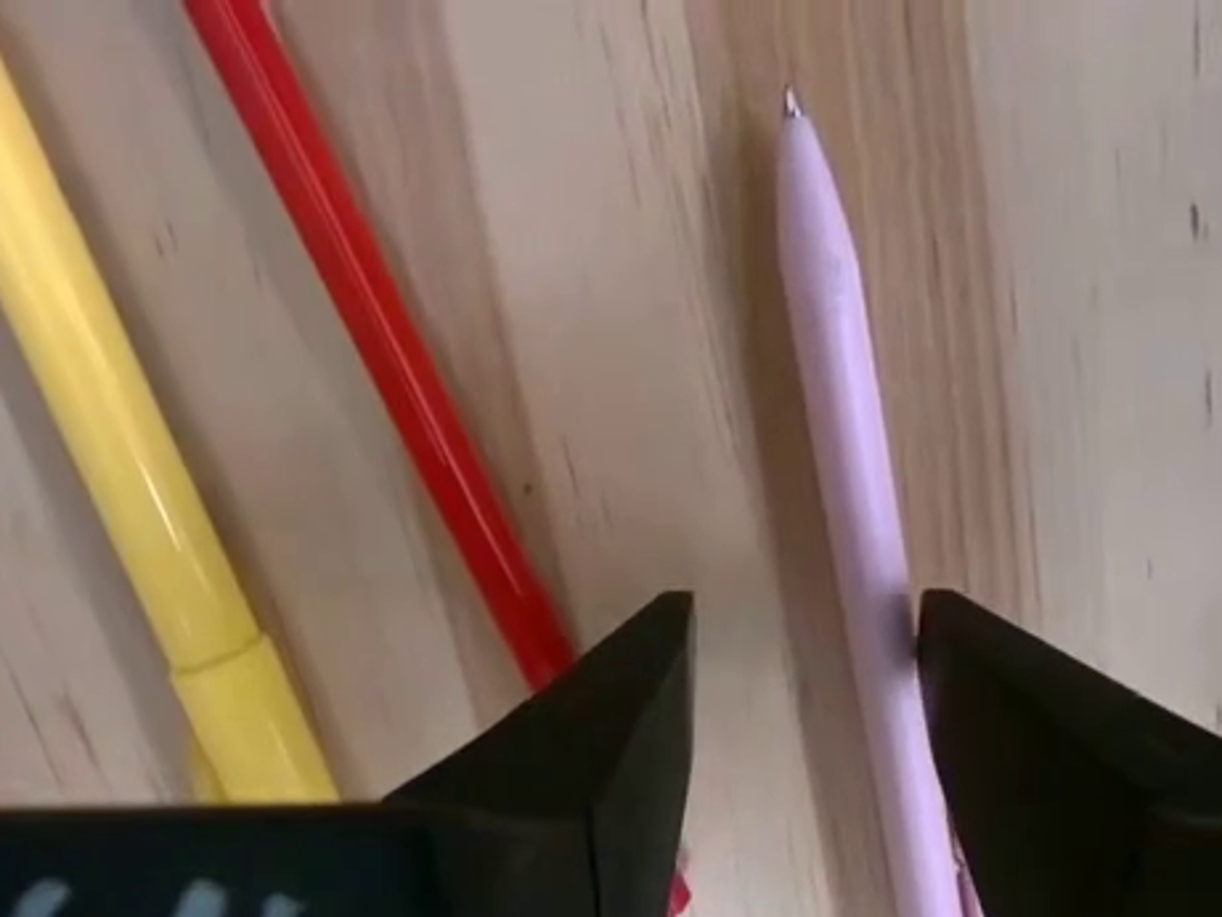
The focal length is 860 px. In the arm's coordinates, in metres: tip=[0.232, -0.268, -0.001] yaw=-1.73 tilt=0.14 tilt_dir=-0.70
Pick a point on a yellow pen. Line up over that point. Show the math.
Yellow pen: at (83, 398)
Spot straight below the gripper: (810, 601)
Gap right in the image: about -0.084 m
Gap up in the image: about 0.029 m
Image right, in the arm's axes = (cos(yaw), sin(yaw)) = (cos(-1.73), sin(-1.73)) = (-0.159, -0.987)
Image up, in the arm's axes = (-sin(yaw), cos(yaw)) = (0.987, -0.159)
Move = gap right * image right + gap up * image up = -0.084 * (-0.159, -0.987) + 0.029 * (0.987, -0.159) = (0.042, 0.078) m
Target = tip + move = (0.232, -0.268) + (0.042, 0.078) = (0.274, -0.190) m
Length of the move = sqrt(0.042^2 + 0.078^2) = 0.089 m
Lined up before the move (within 0.02 m)? 0.089 >= 0.02, so no
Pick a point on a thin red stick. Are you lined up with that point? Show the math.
Thin red stick: at (393, 343)
Spot straight below the gripper: (810, 601)
Gap right in the image: about -0.050 m
Gap up in the image: about 0.035 m
Image right, in the arm's axes = (cos(yaw), sin(yaw)) = (cos(-1.73), sin(-1.73)) = (-0.159, -0.987)
Image up, in the arm's axes = (-sin(yaw), cos(yaw)) = (0.987, -0.159)
Move = gap right * image right + gap up * image up = -0.050 * (-0.159, -0.987) + 0.035 * (0.987, -0.159) = (0.042, 0.044) m
Target = tip + move = (0.232, -0.268) + (0.042, 0.044) = (0.274, -0.224) m
Length of the move = sqrt(0.042^2 + 0.044^2) = 0.061 m
Lined up (within 0.02 m)? 0.061 >= 0.02, so no
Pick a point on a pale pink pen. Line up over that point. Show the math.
Pale pink pen: at (849, 451)
Spot straight below the gripper: (810, 601)
Gap right in the image: about 0.004 m
Gap up in the image: about 0.022 m
Image right, in the arm's axes = (cos(yaw), sin(yaw)) = (cos(-1.73), sin(-1.73)) = (-0.159, -0.987)
Image up, in the arm's axes = (-sin(yaw), cos(yaw)) = (0.987, -0.159)
Move = gap right * image right + gap up * image up = 0.004 * (-0.159, -0.987) + 0.022 * (0.987, -0.159) = (0.021, -0.007) m
Target = tip + move = (0.232, -0.268) + (0.021, -0.007) = (0.253, -0.275) m
Length of the move = sqrt(0.021^2 + (-0.007)^2) = 0.022 m
Lined up before the move (within 0.02 m)? 0.022 >= 0.02, so no
